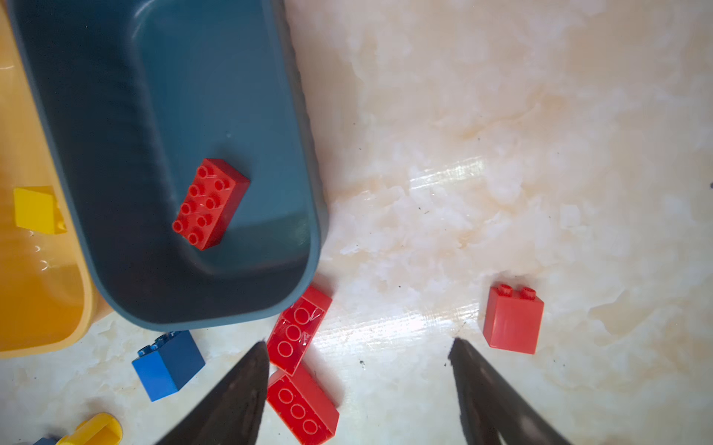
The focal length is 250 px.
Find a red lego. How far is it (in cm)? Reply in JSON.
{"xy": [211, 202], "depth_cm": 19.3}
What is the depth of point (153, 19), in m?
0.201
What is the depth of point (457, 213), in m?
0.191
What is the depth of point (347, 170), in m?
0.197
